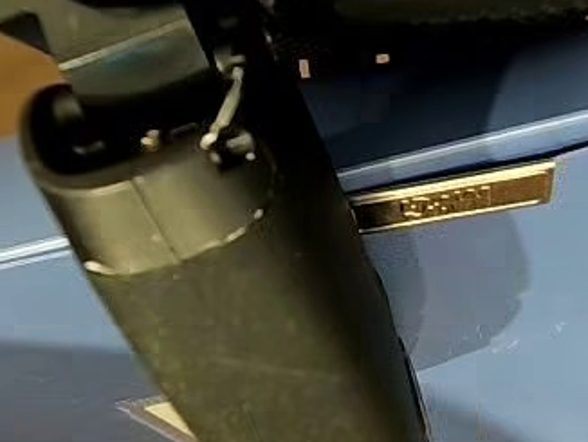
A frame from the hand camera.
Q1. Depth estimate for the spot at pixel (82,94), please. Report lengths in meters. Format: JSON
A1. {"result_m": 0.063}

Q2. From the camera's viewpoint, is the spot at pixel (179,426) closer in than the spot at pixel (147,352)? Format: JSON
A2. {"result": false}

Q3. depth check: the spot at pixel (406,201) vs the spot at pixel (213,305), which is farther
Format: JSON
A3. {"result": "spot at pixel (406,201)"}

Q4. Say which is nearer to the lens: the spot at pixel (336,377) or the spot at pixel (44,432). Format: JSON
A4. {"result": "spot at pixel (336,377)"}

